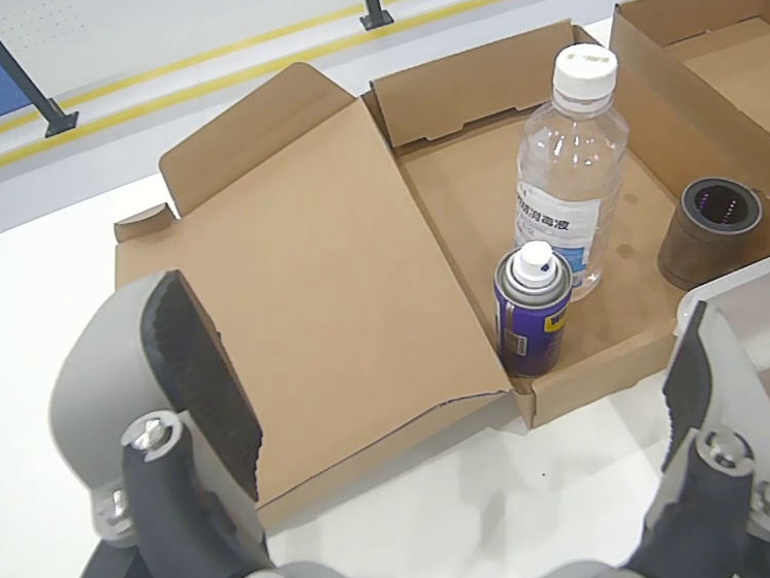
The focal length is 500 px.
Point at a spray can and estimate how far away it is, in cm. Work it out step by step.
Position in the image: (533, 281)
Edge pixels: (496, 308), (566, 308)
Apparent size = 566 - 496 = 70 px
Physical size ≈ 3.9 cm
Distance = focal length · physical size / apparent size = 500 · 3.9 / 70 = 27.9 cm
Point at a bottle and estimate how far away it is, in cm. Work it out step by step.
Position in the image: (574, 141)
Edge pixels: (518, 163), (622, 178)
Apparent size = √((622 - 518)² + (178 - 163)²) = 105 px
Physical size ≈ 5.9 cm
Distance = focal length · physical size / apparent size = 500 · 5.9 / 105 = 28.1 cm
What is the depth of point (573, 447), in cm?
31.5
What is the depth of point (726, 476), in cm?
7.7
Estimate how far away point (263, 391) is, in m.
0.33
